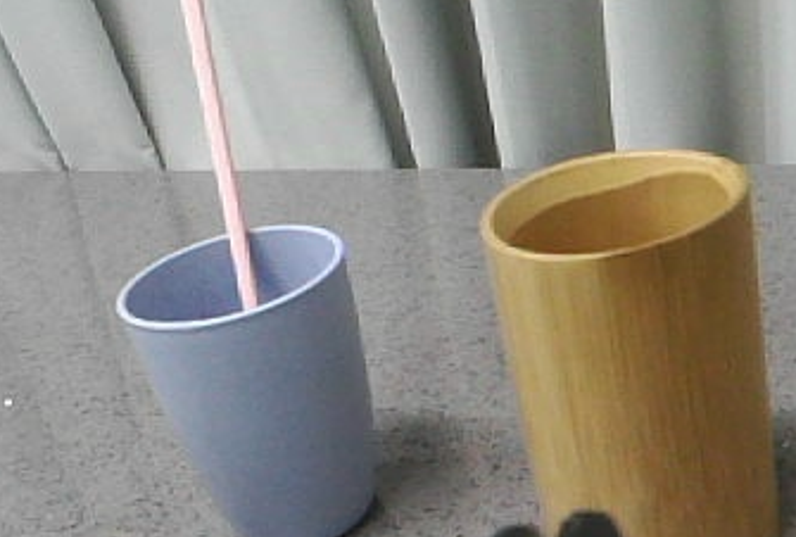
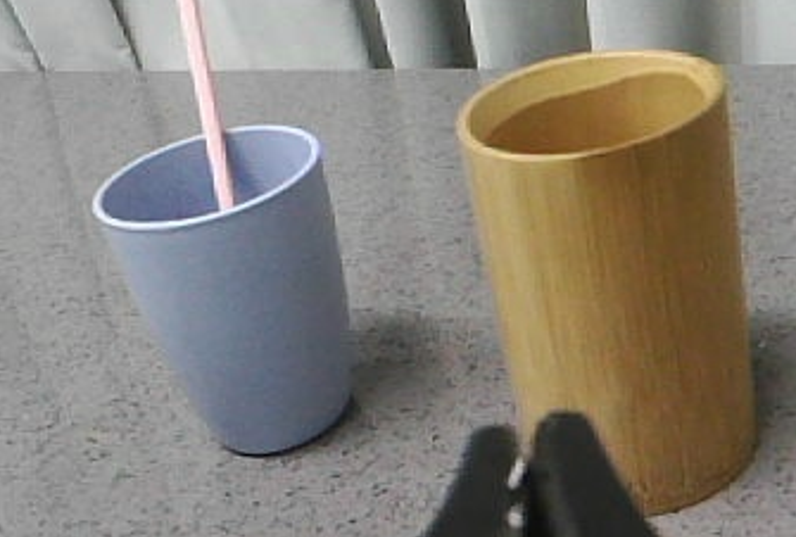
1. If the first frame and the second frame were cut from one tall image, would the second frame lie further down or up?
Down.
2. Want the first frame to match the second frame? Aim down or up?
Down.
